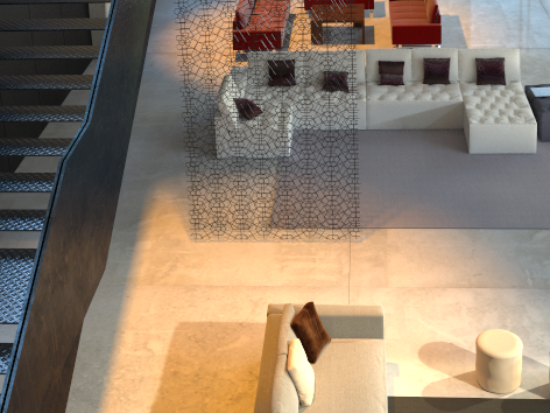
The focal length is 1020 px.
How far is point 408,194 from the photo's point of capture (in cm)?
1255

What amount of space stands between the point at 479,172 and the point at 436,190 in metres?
0.75

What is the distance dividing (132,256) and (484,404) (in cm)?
422

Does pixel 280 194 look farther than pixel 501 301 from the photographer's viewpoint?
Yes

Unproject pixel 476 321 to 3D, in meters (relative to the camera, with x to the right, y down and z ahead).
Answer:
(1.93, 1.07, 10.33)

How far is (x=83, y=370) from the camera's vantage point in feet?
32.6

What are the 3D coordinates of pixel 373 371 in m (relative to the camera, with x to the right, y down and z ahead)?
(0.83, 1.34, 9.12)

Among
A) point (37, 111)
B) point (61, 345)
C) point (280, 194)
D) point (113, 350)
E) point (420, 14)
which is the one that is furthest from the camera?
point (420, 14)

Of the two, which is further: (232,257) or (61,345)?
(232,257)

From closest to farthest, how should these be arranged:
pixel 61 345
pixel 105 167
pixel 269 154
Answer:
pixel 61 345
pixel 105 167
pixel 269 154

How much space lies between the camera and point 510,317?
10.4 metres

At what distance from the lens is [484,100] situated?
1386 cm

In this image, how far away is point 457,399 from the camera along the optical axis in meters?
9.36

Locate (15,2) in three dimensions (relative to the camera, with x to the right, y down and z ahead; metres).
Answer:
(-2.43, -1.87, 9.39)

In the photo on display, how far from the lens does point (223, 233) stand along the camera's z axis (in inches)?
461

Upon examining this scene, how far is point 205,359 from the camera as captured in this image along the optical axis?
9.99 metres

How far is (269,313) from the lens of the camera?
9.53 m

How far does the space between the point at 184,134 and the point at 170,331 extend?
4.48 metres

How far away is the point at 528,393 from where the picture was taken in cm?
941

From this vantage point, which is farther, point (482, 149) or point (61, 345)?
point (482, 149)

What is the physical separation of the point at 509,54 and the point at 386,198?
3361mm

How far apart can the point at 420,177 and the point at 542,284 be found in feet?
8.29

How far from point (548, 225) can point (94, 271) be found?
6011mm
